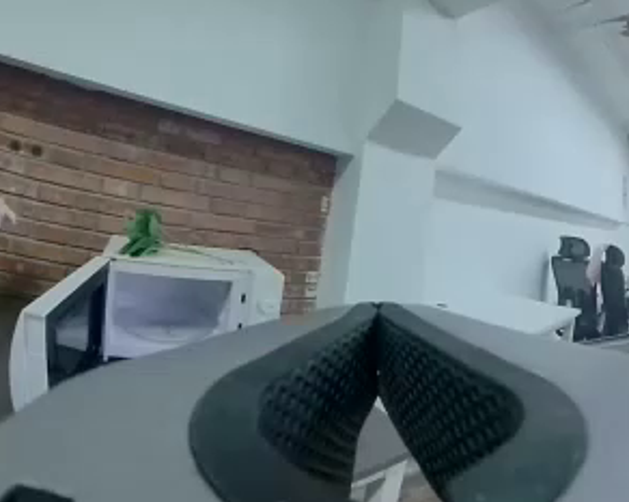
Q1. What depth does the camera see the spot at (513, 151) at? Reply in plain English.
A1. Measured from the camera, the spot at (513, 151) is 68.6 inches away.

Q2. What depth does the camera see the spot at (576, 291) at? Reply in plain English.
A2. Measured from the camera, the spot at (576, 291) is 88.0 inches away.

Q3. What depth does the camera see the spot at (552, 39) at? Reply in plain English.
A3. Measured from the camera, the spot at (552, 39) is 77.0 inches away.

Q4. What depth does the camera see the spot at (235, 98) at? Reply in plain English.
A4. Measured from the camera, the spot at (235, 98) is 37.9 inches away.

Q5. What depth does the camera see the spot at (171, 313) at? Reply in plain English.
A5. Measured from the camera, the spot at (171, 313) is 39.1 inches away.

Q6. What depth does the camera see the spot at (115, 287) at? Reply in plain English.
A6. Measured from the camera, the spot at (115, 287) is 28.5 inches away.

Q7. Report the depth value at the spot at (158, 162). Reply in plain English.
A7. The camera depth at the spot at (158, 162) is 40.3 inches.

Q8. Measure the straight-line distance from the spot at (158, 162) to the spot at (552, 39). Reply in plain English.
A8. Measured in 3D, the distance from the spot at (158, 162) to the spot at (552, 39) is 124.3 inches.

